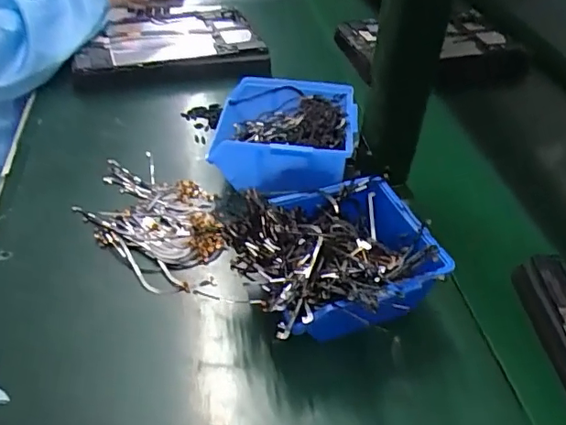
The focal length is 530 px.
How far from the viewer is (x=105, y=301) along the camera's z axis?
0.420 meters

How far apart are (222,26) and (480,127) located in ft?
1.411

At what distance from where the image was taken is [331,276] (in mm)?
365

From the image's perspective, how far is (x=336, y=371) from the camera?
385mm

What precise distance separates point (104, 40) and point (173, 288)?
0.416m

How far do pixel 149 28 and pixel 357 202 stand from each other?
478 millimetres

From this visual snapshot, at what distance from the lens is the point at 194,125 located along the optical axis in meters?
0.610

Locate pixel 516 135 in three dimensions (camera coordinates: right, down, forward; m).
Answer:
(0.376, -0.125, 0.855)

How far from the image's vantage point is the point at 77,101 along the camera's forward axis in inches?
24.28

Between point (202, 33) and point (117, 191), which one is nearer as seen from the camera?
point (117, 191)

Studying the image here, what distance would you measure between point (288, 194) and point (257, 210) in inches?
1.32

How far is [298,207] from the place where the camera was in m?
0.424

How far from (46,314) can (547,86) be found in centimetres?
71.9

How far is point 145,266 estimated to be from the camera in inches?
17.32

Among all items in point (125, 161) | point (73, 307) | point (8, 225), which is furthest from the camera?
point (125, 161)

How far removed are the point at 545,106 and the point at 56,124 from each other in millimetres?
684

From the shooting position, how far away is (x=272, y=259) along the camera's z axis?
0.378 meters

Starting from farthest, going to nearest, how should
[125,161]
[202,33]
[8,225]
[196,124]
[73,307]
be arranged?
1. [202,33]
2. [196,124]
3. [125,161]
4. [8,225]
5. [73,307]

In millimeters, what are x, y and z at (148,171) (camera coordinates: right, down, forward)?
(-135, -41, 533)

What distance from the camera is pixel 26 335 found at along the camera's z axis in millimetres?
398

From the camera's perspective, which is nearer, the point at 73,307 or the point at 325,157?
the point at 73,307

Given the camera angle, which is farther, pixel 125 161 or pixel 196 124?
pixel 196 124

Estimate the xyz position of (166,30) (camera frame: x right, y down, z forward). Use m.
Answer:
(-0.168, -0.261, 0.761)
